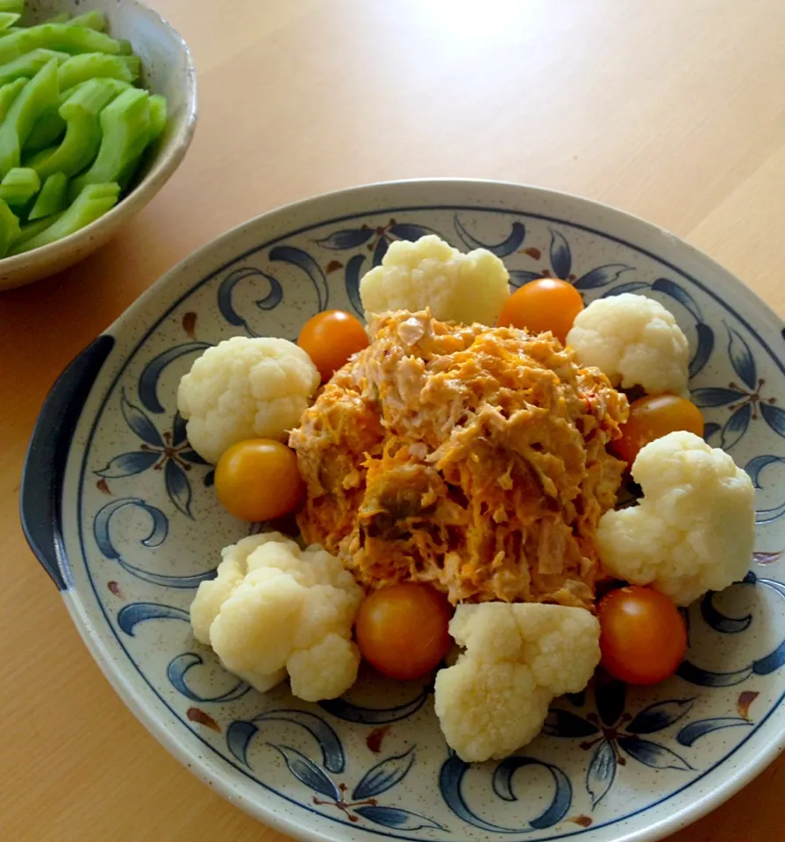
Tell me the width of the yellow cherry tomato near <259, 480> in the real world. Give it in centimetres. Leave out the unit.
2.5
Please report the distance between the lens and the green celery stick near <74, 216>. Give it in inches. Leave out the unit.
15.8
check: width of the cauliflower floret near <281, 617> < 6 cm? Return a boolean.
True
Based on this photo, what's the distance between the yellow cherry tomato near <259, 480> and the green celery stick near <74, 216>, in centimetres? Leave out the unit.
10.9
